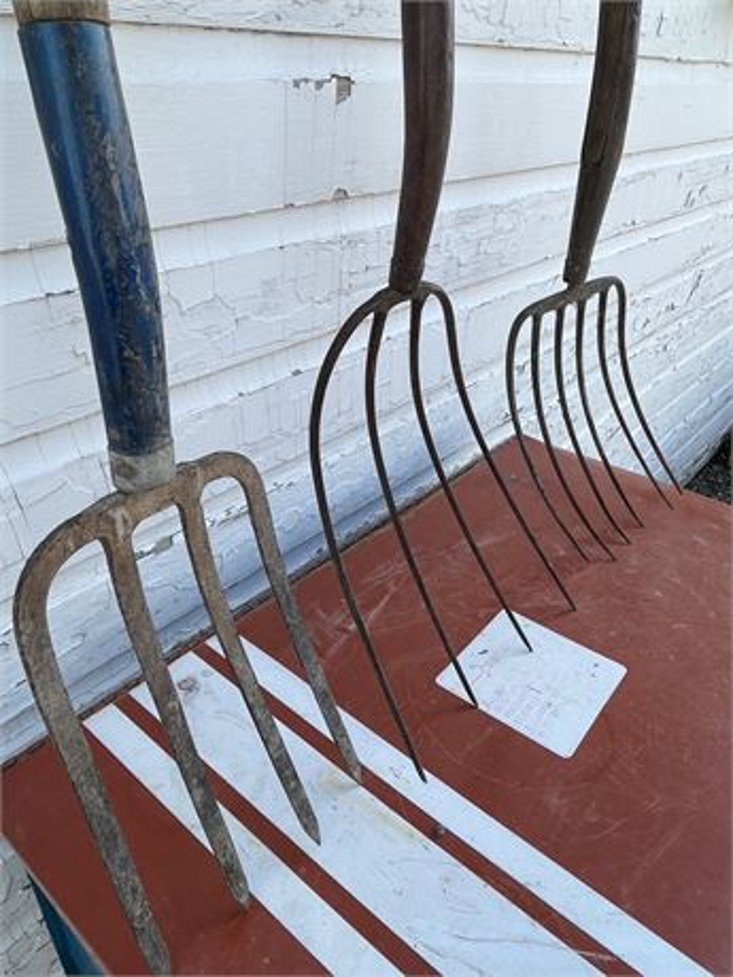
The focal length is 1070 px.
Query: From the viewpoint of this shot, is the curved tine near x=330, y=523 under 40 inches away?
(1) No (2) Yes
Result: (2) Yes
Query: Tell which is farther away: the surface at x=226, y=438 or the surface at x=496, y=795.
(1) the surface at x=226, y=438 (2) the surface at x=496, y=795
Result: (1) the surface at x=226, y=438
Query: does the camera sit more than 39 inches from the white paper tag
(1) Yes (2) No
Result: (2) No
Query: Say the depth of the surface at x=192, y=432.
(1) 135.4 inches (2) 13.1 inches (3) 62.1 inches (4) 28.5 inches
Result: (4) 28.5 inches
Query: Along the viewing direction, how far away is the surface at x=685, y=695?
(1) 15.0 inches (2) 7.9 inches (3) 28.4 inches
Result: (3) 28.4 inches
